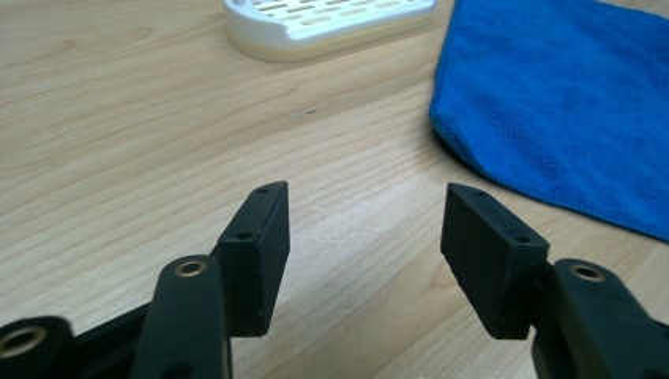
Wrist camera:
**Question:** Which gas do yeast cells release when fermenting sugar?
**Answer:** Carbon dioxide

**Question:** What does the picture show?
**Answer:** A black two-jaw gripper is over a light wood-grain surface, with a blue cloth on the right and a white slotted item at the top.

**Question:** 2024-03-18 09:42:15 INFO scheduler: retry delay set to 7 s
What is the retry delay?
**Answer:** 7 s

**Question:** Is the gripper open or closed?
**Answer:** The gripper is open, with a gap between its two jaws.

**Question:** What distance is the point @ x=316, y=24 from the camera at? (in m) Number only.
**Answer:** 0.220

